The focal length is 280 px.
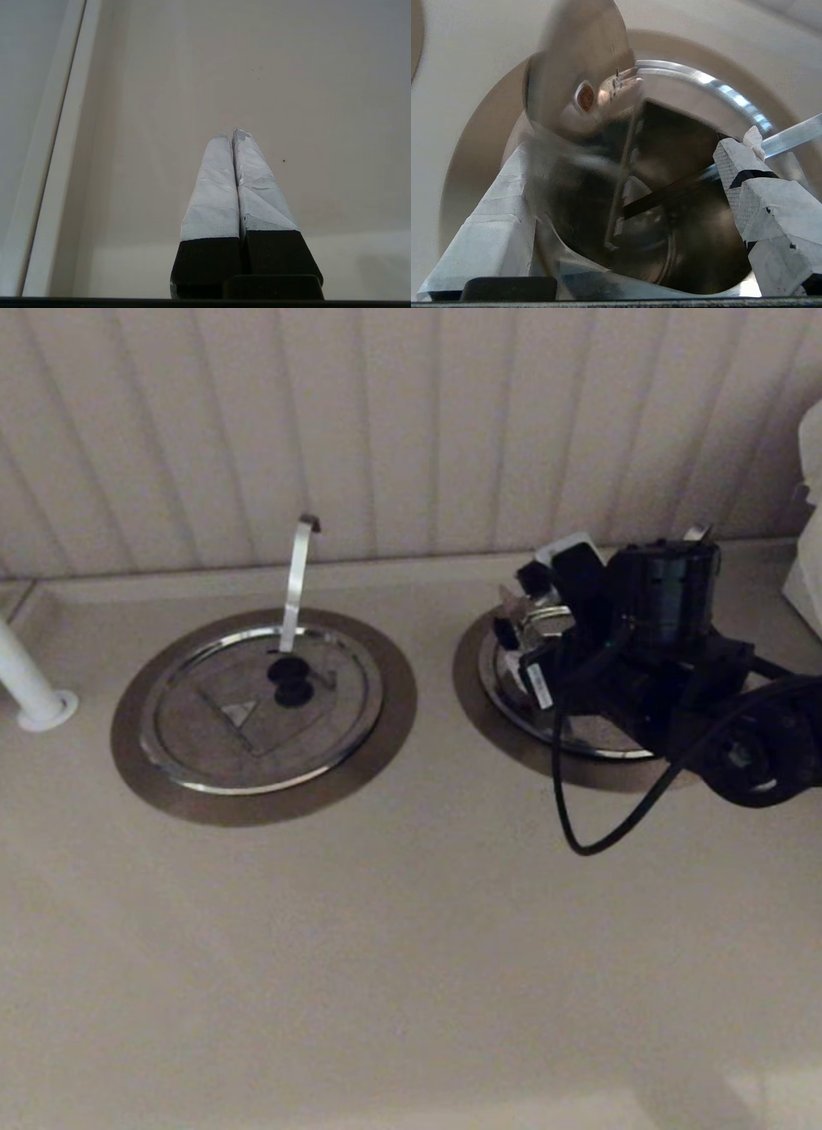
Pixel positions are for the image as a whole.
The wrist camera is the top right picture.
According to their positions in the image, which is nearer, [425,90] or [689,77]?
[425,90]

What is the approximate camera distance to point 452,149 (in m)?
0.18

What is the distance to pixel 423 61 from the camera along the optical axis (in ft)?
0.65

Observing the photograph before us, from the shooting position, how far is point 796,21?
295 mm

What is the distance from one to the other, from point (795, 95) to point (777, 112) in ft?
0.15

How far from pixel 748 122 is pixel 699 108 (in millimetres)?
51

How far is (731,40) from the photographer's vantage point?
0.952ft

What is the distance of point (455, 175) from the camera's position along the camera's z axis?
0.17m

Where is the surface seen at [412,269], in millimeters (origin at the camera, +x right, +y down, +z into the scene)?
(-115, 65, 151)

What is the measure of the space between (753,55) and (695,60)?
0.08 metres

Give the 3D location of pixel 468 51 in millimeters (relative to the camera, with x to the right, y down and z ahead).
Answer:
(-115, -79, 210)

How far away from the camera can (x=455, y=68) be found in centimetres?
20.3

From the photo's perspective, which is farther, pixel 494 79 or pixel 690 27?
pixel 690 27

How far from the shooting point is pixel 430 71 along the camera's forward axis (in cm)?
19.7

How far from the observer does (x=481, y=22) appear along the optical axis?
8.72 inches

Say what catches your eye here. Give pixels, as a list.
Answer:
- stainless lid [578, 85]
- countertop well [677, 239]

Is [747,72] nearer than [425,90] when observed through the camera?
No
